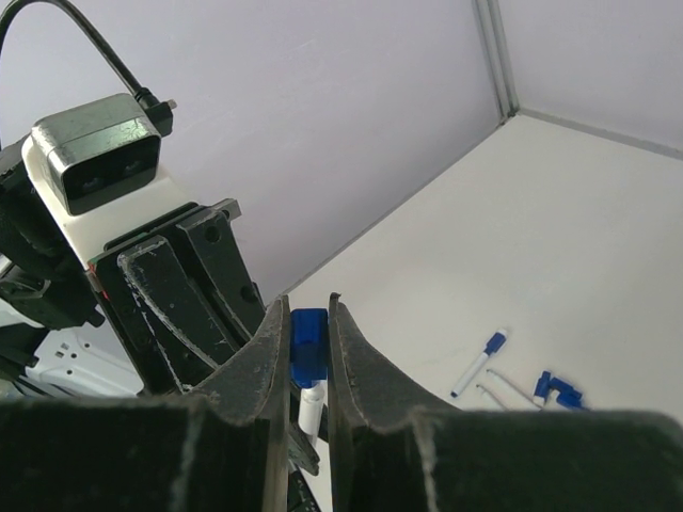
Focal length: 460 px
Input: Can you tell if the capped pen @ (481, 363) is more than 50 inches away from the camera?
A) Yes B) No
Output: B
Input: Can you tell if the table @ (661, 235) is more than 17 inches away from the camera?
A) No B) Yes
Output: B
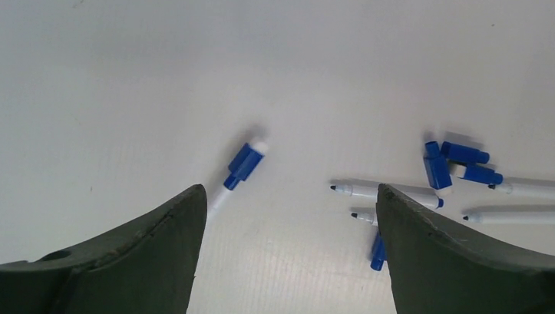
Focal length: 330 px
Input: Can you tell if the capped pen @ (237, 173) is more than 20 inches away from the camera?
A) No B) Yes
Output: A
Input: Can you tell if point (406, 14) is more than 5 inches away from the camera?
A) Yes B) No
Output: A
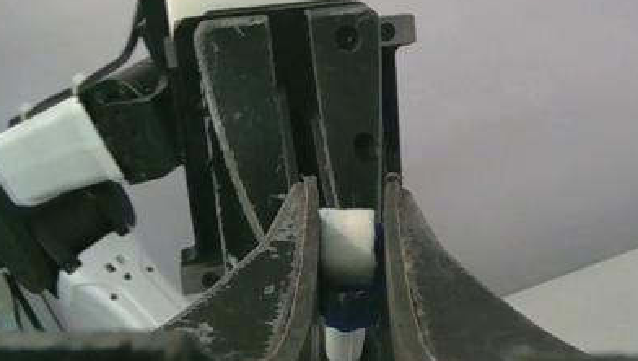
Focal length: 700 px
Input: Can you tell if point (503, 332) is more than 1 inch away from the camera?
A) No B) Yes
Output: B
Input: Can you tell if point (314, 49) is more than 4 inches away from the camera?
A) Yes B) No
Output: A
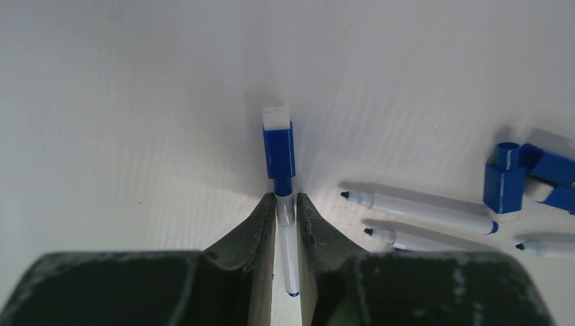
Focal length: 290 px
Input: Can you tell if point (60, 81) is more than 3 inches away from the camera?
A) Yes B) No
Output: A
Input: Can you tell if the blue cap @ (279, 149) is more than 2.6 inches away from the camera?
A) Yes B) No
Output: A
